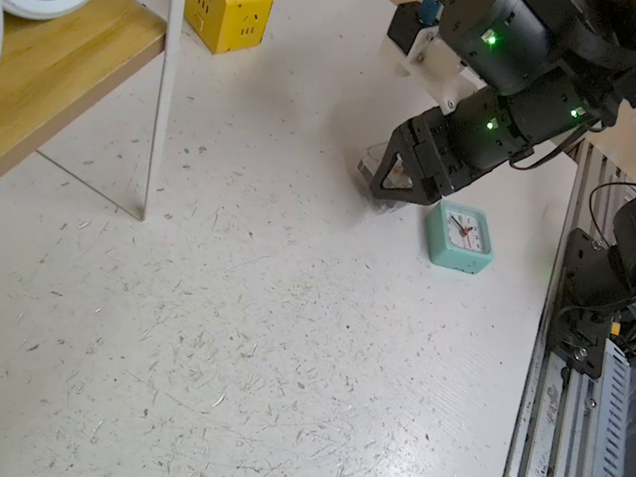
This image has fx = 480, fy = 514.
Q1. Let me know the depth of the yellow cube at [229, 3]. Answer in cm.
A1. Around 43.9 cm

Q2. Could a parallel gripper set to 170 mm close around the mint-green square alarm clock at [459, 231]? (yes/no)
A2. Yes

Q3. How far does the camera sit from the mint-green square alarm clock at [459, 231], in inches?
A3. Around 19.3 in

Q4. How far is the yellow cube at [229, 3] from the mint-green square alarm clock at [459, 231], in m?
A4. Around 0.295 m

